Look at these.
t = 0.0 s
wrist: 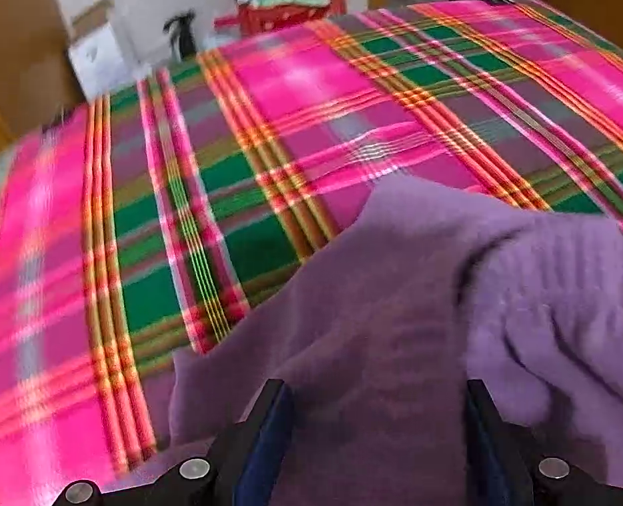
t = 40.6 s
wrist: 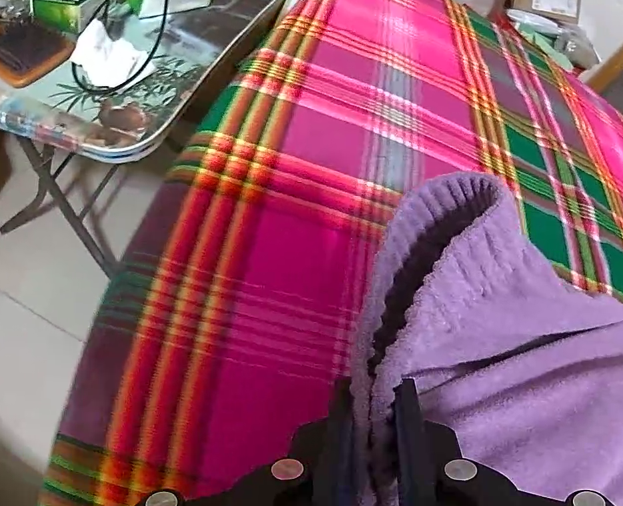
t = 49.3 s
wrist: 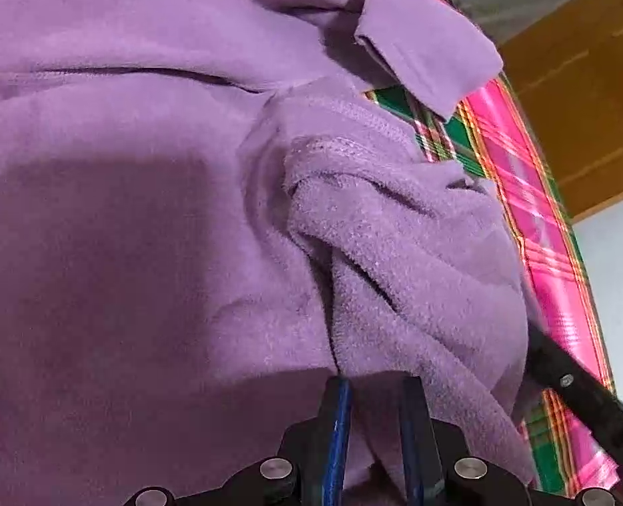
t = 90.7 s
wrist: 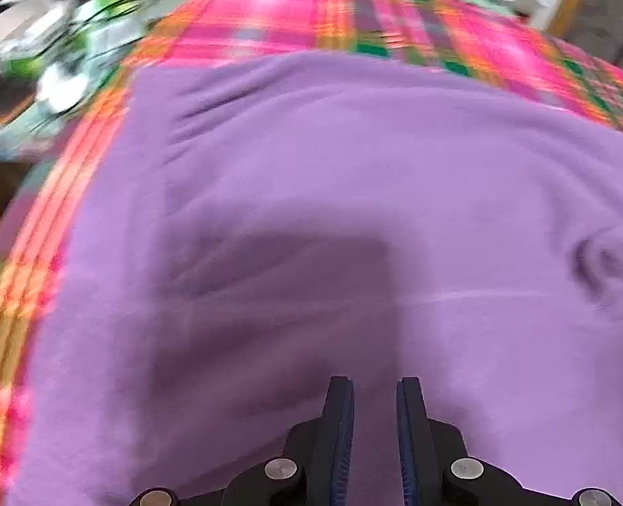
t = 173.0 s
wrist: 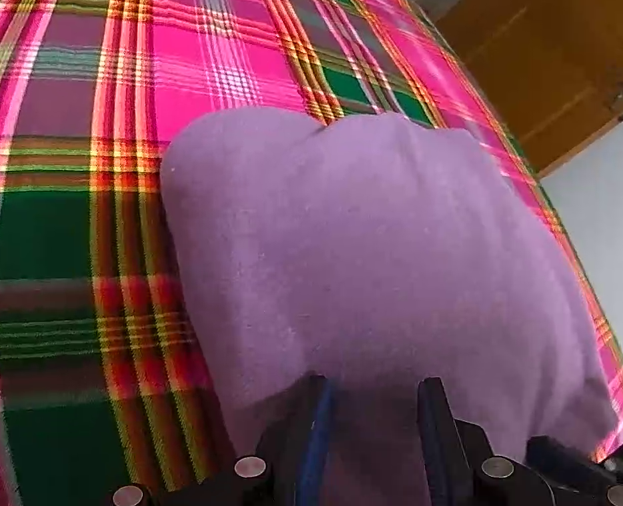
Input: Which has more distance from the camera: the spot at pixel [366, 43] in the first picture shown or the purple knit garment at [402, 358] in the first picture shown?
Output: spot at pixel [366, 43] in the first picture shown
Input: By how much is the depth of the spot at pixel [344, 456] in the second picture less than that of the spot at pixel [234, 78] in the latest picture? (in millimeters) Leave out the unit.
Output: 131
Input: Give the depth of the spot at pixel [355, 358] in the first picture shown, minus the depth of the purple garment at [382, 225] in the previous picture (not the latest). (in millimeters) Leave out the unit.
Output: -60
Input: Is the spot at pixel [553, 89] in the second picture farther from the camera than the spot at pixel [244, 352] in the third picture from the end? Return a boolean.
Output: True
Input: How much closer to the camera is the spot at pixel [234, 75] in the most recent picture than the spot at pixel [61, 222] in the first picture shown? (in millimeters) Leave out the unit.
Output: 89
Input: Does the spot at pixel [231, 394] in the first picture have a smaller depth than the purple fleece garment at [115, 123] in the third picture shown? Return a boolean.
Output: False
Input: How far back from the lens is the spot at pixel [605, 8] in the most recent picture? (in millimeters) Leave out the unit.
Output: 925
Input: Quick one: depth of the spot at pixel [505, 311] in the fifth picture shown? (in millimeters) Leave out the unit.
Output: 153
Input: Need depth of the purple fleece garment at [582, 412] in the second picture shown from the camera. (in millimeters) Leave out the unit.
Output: 144
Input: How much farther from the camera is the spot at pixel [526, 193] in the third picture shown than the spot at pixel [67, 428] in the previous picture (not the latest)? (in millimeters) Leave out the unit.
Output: 244
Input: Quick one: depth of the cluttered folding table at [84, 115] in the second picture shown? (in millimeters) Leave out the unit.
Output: 320
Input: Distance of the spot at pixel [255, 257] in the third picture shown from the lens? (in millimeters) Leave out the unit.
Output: 137
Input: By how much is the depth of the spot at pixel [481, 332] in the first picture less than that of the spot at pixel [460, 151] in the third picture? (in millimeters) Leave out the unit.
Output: 183
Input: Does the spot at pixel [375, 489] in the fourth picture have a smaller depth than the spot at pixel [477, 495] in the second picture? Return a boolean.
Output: False
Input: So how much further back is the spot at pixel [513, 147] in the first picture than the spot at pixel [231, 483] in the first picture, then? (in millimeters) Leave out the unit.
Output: 199
